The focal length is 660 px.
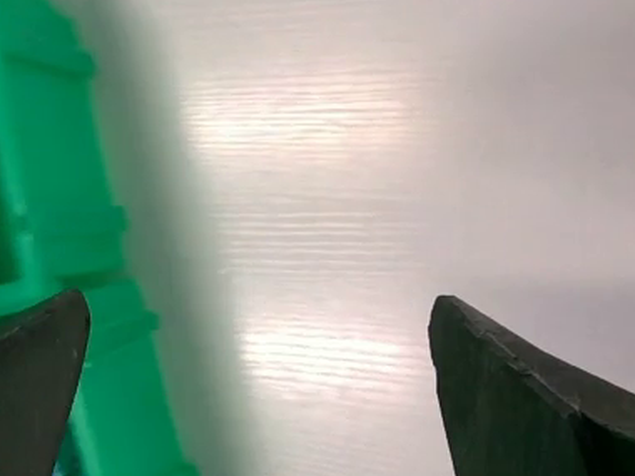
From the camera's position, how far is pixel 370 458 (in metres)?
0.334

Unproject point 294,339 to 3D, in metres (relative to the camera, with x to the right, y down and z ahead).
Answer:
(-0.012, 0.053, 0.343)

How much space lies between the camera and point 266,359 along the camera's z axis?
13.77 inches

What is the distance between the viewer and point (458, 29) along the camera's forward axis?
0.299 m

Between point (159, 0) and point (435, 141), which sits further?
point (159, 0)

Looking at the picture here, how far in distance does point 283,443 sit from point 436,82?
20.1 cm

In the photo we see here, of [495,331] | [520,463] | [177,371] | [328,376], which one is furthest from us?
[177,371]

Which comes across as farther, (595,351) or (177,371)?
(177,371)

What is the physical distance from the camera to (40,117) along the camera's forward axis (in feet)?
0.986

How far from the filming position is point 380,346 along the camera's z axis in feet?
1.072

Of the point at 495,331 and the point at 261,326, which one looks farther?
the point at 261,326

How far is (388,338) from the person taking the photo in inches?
12.80

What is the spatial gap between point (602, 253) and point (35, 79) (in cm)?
26.9

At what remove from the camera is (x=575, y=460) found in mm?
77

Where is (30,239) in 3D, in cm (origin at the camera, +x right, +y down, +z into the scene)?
(-12.7, 0.1, 28.2)

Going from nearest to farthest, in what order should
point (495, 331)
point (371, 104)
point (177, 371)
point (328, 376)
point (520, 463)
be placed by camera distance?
point (520, 463)
point (495, 331)
point (371, 104)
point (328, 376)
point (177, 371)

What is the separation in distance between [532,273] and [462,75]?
3.71 inches

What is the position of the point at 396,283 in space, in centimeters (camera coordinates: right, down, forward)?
(3.8, 2.2, 32.1)

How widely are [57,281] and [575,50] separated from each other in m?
0.248

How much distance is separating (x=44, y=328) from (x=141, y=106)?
26.1 cm

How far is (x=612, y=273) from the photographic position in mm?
288

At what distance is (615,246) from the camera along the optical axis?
11.26 inches

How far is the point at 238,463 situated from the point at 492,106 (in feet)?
0.754
